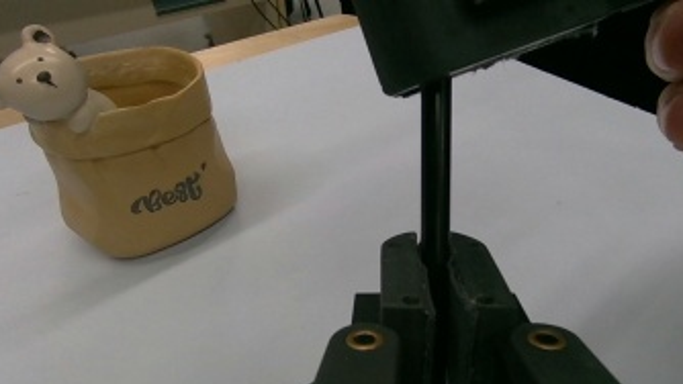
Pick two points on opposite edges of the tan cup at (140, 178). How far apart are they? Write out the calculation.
Physical size ~ 9.9 cm
Edge pixels: (103, 56), (162, 248)
Size in pixels = sqrt((162 - 103)**2 + (248 - 56)**2) = 201 px
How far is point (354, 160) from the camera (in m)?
0.29
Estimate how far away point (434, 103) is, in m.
0.07
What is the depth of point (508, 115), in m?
0.33
